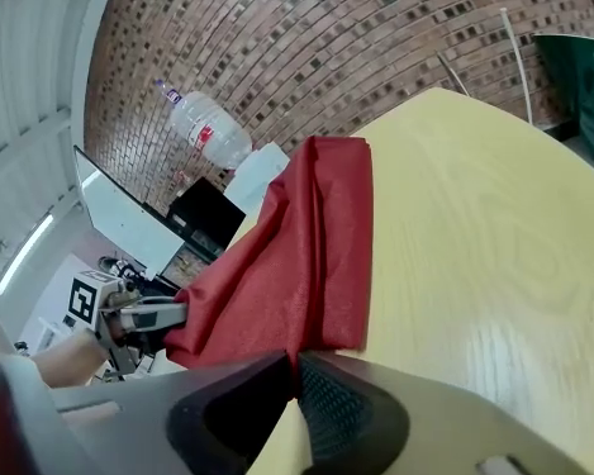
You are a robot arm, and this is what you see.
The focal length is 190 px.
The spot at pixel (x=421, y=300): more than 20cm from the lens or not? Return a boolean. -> False
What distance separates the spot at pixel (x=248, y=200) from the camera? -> 101.2cm from the camera.
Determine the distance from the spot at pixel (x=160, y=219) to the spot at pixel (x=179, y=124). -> Best guess: 51.2cm.
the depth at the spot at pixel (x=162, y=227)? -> The spot at pixel (x=162, y=227) sits about 96.7cm away.
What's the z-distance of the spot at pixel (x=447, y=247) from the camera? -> 11.0cm from the camera.
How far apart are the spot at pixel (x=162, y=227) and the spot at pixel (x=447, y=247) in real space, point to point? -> It's about 122.0cm.
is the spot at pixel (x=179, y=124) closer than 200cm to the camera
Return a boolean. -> True
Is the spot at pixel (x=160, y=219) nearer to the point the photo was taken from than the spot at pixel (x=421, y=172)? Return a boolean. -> False
